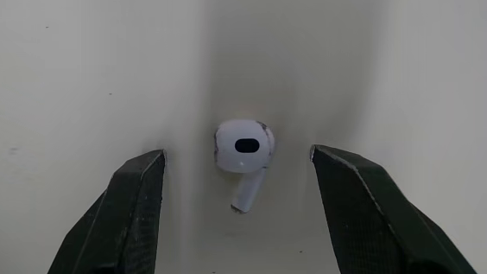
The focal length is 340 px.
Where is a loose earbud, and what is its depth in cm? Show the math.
Position in the image: (243, 148)
Edges: (218, 166), (267, 166)
Size in pixels = 267 − 218 = 49 px
Physical size ≈ 1.4 cm
Distance from the camera = focal length × physical size ÷ size in pixels = 340 × 1.4 ÷ 49 = 9.7 cm
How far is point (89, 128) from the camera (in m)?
0.100
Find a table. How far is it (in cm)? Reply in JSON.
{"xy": [65, 20], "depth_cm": 9.0}
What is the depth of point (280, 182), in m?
0.106
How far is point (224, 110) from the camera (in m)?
0.099
